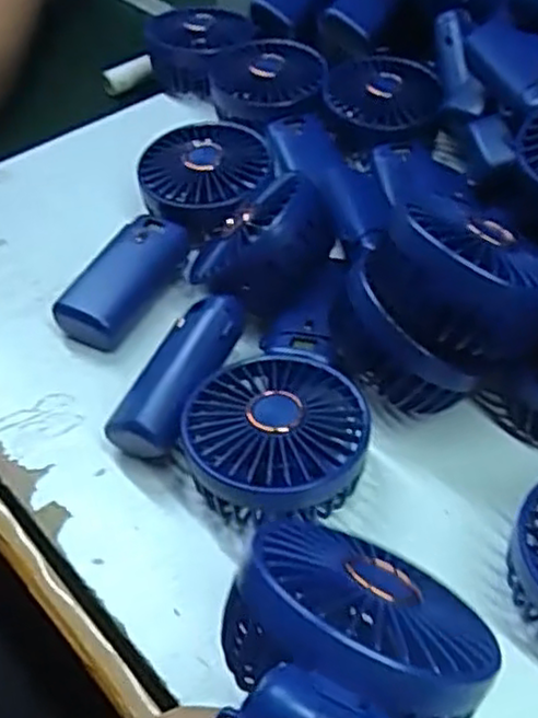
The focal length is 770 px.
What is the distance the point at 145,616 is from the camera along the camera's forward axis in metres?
0.334

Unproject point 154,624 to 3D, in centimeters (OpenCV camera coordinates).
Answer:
(-5.0, 11.7, 33.1)

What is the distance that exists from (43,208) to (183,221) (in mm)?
125

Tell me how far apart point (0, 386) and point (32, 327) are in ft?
0.147

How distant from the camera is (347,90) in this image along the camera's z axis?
1.872ft

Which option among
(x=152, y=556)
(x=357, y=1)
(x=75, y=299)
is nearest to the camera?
(x=152, y=556)

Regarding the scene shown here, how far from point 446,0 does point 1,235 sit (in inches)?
13.97

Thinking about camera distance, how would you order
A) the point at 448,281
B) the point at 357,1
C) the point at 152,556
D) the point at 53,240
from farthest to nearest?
the point at 357,1
the point at 53,240
the point at 152,556
the point at 448,281

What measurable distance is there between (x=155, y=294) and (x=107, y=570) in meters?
0.177

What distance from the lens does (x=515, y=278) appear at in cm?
31.5

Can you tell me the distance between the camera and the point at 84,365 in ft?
1.442

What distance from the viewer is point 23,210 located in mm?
547

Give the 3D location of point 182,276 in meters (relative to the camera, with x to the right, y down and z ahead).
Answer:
(-0.053, -0.050, 0.476)

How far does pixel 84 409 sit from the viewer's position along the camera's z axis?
41.6 cm

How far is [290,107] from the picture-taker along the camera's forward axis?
55.8 centimetres

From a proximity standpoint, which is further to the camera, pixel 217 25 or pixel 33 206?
pixel 217 25

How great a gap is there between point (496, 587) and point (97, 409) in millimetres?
223

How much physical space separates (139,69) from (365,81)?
22.7 centimetres

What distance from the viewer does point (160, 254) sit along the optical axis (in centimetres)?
46.7

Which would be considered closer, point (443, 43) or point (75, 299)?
point (75, 299)

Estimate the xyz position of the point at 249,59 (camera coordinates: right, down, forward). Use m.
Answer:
(-0.014, -0.226, 0.599)

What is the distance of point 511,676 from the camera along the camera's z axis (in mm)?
305

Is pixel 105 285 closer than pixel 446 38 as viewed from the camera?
Yes
